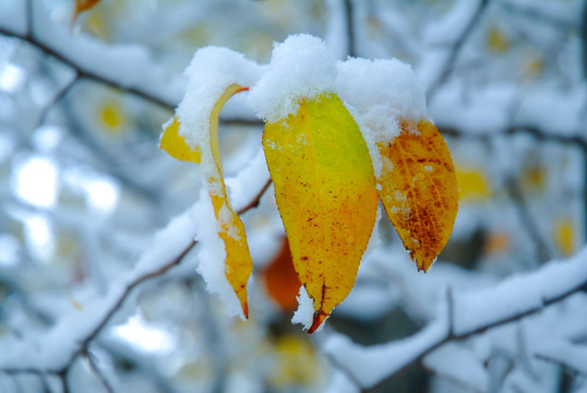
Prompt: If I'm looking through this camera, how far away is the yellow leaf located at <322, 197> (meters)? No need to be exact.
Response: That's 0.15m.

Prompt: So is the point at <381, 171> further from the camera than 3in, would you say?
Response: Yes.

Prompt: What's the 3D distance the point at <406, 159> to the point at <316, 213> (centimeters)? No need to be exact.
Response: I get 3cm.

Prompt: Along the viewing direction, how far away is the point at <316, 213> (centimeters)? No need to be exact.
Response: Maybe 15cm.

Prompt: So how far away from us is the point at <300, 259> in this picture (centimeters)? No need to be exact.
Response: It's roughly 15cm from the lens.

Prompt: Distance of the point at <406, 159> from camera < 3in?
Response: No.

